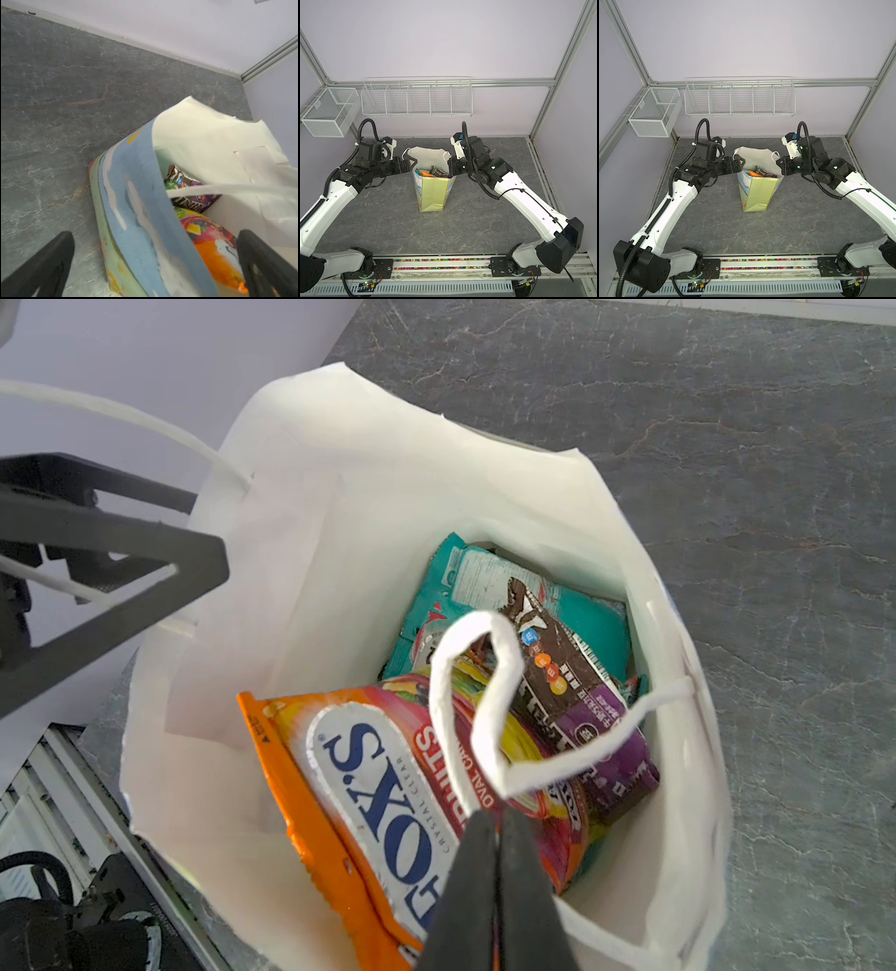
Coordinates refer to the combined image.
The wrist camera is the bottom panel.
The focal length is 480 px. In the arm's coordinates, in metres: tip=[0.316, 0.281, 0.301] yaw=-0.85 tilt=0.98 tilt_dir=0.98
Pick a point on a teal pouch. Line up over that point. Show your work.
Teal pouch: pixel (469, 580)
Spot straight below the gripper: (637, 832)
Error right in the picture ≈ -0.068 m
Error up in the picture ≈ 0.127 m
Picture right, in the arm's axes = (cos(yaw), sin(yaw)) = (cos(-0.85), sin(-0.85)) = (0.660, -0.751)
Picture up, in the arm's axes = (-sin(yaw), cos(yaw)) = (0.751, 0.660)
Move = error right × picture right + error up × picture up = -0.068 × (0.660, -0.751) + 0.127 × (0.751, 0.660) = (0.050, 0.135) m
Target = tip + move = (0.316, 0.281) + (0.050, 0.135) = (0.366, 0.416) m
Length of the move = √(0.050² + 0.135²) = 0.144 m
Lined up before the move (within 0.02 m)? 0.144 ≥ 0.02, so no
